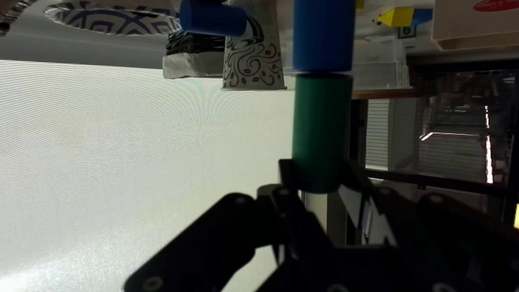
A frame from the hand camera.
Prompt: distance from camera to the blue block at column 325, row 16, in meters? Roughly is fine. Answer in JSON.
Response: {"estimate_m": 0.13}

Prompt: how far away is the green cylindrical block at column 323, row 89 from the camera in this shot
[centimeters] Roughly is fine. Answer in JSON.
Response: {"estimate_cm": 14}

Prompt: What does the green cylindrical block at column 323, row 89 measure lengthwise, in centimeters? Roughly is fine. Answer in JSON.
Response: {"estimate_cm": 6}

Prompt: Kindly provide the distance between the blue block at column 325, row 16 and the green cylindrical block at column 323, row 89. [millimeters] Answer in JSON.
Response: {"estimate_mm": 32}

